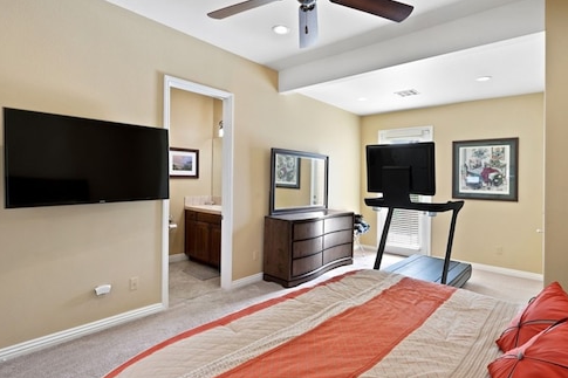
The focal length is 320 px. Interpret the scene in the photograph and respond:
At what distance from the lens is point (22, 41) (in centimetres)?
240

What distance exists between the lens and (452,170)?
16.6 feet

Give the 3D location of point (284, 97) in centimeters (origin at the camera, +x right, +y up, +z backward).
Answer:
(1, 129, -448)

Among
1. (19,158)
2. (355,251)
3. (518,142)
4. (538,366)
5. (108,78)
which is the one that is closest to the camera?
(538,366)

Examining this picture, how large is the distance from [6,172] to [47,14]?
1.26m

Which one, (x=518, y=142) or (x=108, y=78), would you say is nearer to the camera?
(x=108, y=78)

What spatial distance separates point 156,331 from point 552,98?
3.68 m

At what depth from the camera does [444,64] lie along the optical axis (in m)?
3.39

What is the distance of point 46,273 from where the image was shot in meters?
2.51

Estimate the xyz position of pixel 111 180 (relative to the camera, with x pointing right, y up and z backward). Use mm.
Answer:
(-1443, 67, -2729)

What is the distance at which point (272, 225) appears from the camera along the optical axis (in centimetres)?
413

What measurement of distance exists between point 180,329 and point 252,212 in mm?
1670

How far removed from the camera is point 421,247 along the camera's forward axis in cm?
540

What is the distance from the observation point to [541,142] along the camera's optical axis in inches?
166

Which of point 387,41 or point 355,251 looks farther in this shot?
point 355,251

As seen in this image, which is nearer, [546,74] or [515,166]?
[546,74]

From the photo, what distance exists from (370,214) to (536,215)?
2.63 m

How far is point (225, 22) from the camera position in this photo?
3047 mm

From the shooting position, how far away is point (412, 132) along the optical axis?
550 cm

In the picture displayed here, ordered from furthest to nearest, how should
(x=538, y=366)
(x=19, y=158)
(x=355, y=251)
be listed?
(x=355, y=251) → (x=19, y=158) → (x=538, y=366)

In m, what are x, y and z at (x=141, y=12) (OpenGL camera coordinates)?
(-1.29, 1.61, -2.95)

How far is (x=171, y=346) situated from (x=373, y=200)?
2.09 metres

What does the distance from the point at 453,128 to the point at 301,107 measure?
2.51 m
